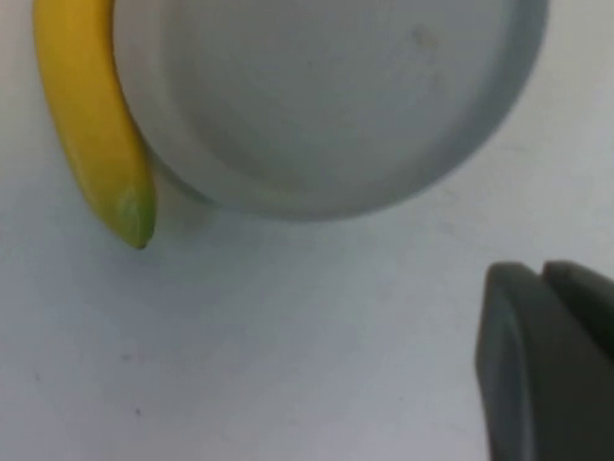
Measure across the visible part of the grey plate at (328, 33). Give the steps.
Physical size ≈ 18.4 cm
Opposite edges: (115, 45), (538, 45)
Size in the image = 538 − 115 = 423 px
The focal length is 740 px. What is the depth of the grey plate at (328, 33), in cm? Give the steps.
Distance from the camera = focal length × physical size / size in the image = 740 × 18.4 / 423 = 32.2 cm
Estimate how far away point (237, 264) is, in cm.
32.5
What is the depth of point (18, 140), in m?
0.371
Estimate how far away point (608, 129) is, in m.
0.283
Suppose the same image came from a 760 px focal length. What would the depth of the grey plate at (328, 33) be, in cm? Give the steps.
Distance from the camera = focal length × physical size / size in the image = 760 × 18.4 / 423 = 33.1 cm
